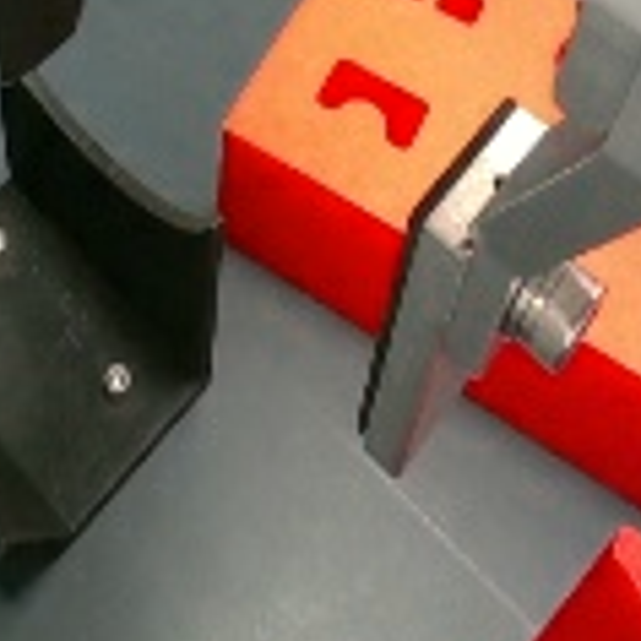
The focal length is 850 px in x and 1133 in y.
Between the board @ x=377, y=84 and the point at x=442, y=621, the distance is 16.7 centimeters.
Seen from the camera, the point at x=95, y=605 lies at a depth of 29.2 centimeters.
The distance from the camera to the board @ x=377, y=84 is 37.1 centimeters.
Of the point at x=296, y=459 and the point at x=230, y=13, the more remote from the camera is the point at x=230, y=13.
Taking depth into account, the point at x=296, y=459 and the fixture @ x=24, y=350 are 11.3 centimeters apart.
